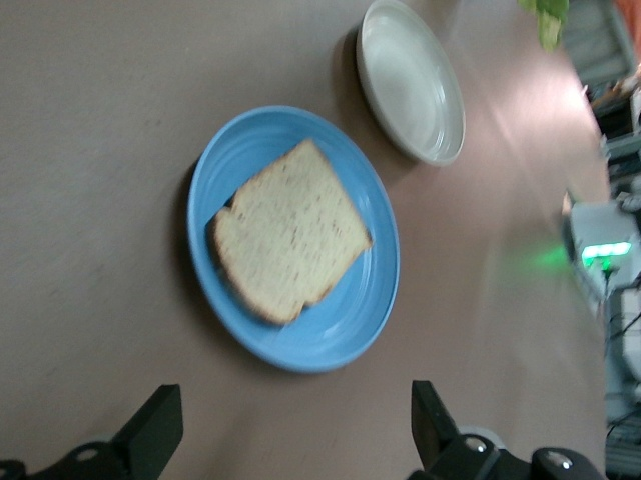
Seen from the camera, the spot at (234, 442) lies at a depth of 9.8 inches.
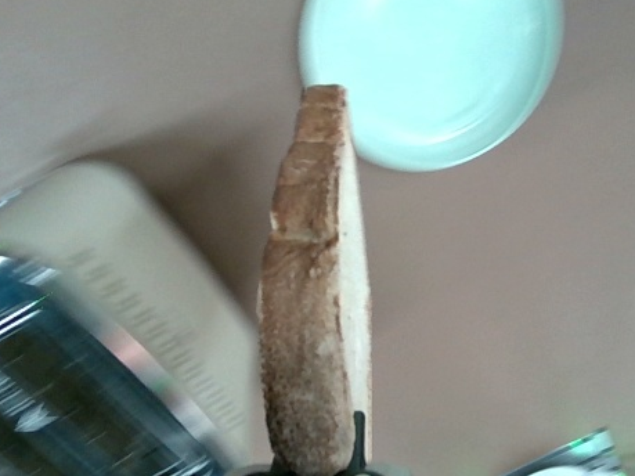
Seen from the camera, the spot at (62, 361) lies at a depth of 12.7 inches.
